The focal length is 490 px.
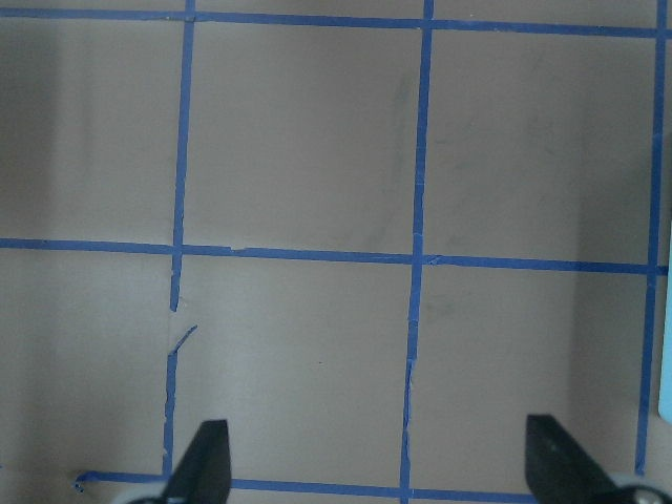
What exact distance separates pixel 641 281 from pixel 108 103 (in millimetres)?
573

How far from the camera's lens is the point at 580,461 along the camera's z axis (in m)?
0.116

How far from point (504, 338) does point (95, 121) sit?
1.559ft

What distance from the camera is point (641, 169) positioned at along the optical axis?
489mm

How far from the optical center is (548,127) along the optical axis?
1.608 ft

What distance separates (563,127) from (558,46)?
0.269 ft

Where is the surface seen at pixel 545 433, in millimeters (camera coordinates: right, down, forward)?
(56, 51, 133)

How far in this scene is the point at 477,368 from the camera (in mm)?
495

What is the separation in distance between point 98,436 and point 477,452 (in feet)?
1.287

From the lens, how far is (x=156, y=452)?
1.647ft

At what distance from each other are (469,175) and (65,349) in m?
0.453

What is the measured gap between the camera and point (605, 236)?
1.610 ft

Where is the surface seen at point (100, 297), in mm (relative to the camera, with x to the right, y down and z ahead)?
(-250, 51, 501)

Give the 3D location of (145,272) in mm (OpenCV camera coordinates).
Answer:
(-203, 25, 500)

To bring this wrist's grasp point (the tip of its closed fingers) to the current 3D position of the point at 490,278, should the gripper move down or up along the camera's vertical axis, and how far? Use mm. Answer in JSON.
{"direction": "up", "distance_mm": 29}

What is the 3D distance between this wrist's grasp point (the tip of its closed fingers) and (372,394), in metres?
0.350

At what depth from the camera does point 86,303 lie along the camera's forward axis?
501 millimetres

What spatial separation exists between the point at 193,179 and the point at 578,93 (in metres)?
0.400

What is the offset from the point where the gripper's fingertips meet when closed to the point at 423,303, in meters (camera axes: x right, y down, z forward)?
(0.072, -0.004, 0.335)

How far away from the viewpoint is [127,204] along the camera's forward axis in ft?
1.638

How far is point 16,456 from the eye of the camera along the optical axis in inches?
19.87

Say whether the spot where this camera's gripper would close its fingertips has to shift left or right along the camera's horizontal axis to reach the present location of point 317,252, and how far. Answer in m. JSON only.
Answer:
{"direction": "left", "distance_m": 0.036}
